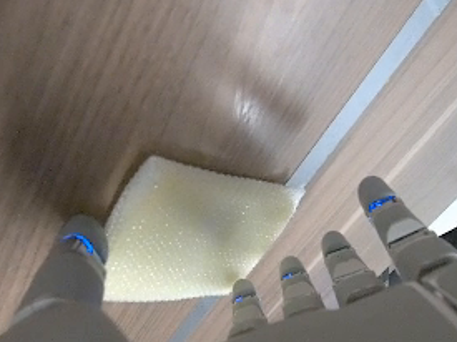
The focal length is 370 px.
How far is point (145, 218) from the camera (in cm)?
15.0
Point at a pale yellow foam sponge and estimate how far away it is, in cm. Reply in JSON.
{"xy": [195, 224], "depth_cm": 16.9}
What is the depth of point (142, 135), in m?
0.14
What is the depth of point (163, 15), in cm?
11.5
